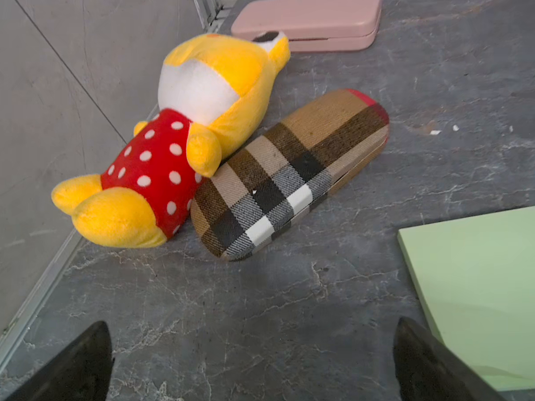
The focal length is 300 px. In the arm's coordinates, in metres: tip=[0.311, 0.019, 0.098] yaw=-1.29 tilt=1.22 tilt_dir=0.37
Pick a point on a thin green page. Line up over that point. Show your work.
Thin green page: pixel (520, 309)
Spot straight below the gripper: (290, 389)
Error right in the image ≈ 0.114 m
Error up in the image ≈ 0.024 m
Image right, in the arm's axes = (cos(yaw), sin(yaw)) = (cos(-1.29), sin(-1.29)) = (0.277, -0.961)
Image up, in the arm's axes = (-sin(yaw), cos(yaw)) = (0.961, 0.277)
Move = error right × image right + error up × image up = 0.114 × (0.277, -0.961) + 0.024 × (0.961, 0.277) = (0.055, -0.103) m
Target = tip + move = (0.311, 0.019) + (0.055, -0.103) = (0.366, -0.084) m
Length of the move = √(0.055² + (-0.103)²) = 0.117 m
Lined up to begin with (within 0.02 m)? 0.117 ≥ 0.02, so no
